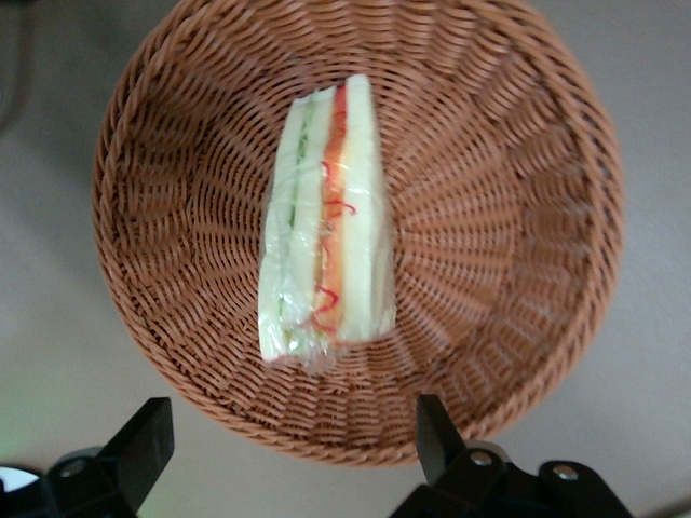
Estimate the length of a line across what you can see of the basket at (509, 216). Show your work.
True size ≈ 28.8 cm
Opposite edges: (95, 233), (622, 233)
Apparent size = 622 − 95 = 527 px
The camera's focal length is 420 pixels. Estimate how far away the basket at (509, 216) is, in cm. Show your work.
Depth = focal length × true size / apparent size = 420 × 28.8 / 527 = 23.0 cm
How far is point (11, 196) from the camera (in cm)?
30.6
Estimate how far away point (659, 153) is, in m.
0.24
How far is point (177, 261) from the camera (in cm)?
28.0
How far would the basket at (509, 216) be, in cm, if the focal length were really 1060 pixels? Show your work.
Depth = focal length × true size / apparent size = 1060 × 28.8 / 527 = 57.9 cm
